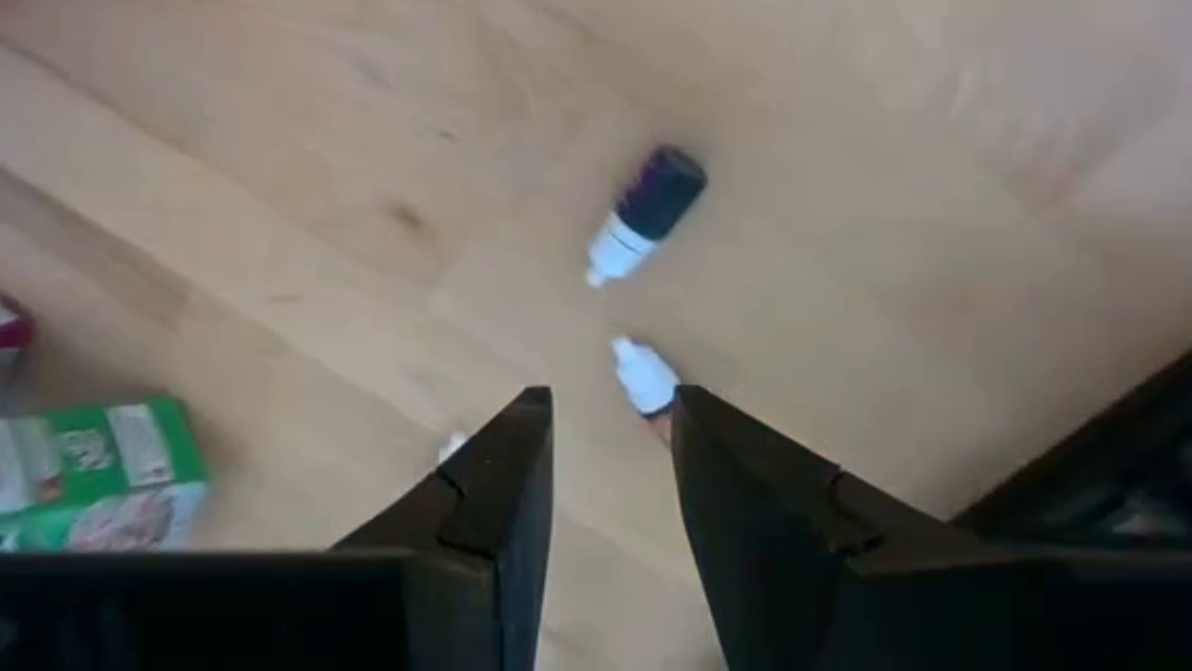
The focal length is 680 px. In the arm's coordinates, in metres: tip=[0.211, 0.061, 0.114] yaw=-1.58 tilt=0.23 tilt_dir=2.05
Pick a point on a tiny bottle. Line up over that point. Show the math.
Tiny bottle: at (644, 207)
Where the gripper would land: (650, 213)
Error right in the picture ≈ -0.001 m
Error up in the picture ≈ 0.002 m
Picture right, in the arm's axes = (cos(yaw), sin(yaw)) = (cos(-1.58), sin(-1.58)) = (-0.009, -1.000)
Picture up, in the arm's axes = (-sin(yaw), cos(yaw)) = (1.000, -0.009)
Move = error right * picture right + error up * picture up = -0.001 * (-0.009, -1.000) + 0.002 * (1.000, -0.009) = (0.002, 0.001) m
Target = tip + move = (0.211, 0.061) + (0.002, 0.001) = (0.213, 0.062) m
Length of the move = sqrt(0.002^2 + 0.001^2) = 0.002 m
Lined up before the move (within 0.02 m)? 0.002 < 0.02, so yes
